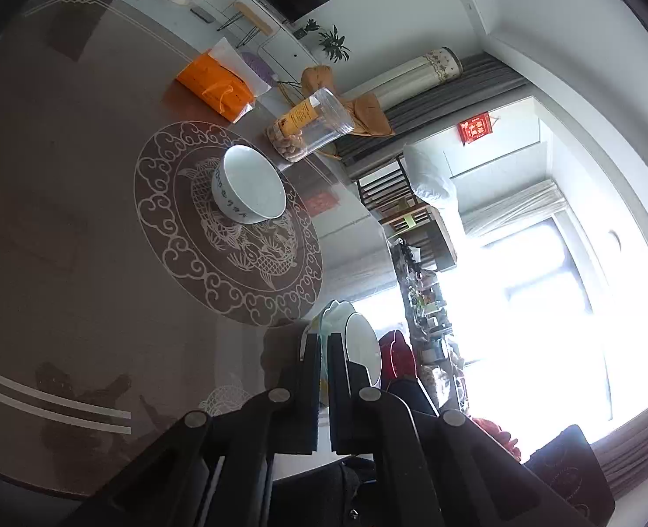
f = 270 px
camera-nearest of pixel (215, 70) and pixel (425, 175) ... Pixel (215, 70)
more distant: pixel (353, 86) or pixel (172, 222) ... Pixel (353, 86)
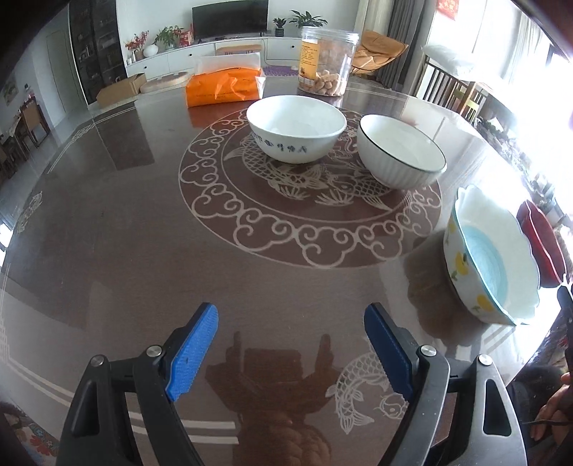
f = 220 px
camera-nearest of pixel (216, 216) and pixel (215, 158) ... Pixel (216, 216)
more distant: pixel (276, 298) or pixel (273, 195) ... Pixel (273, 195)
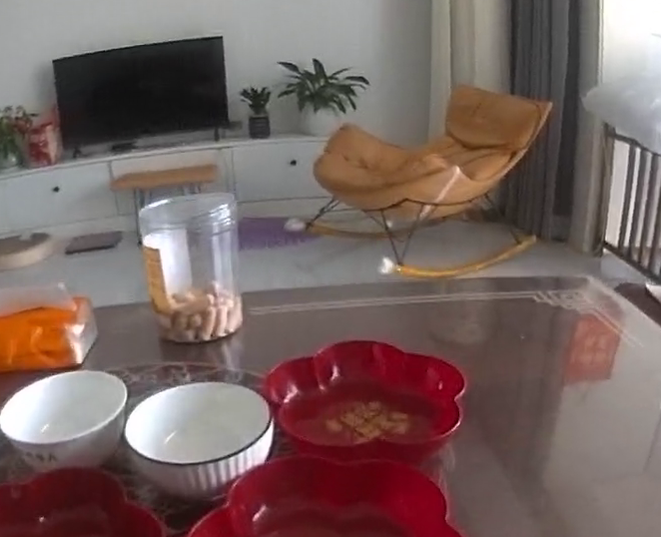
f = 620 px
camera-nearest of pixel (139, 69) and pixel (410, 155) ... Pixel (410, 155)
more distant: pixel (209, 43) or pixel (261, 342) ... Pixel (209, 43)
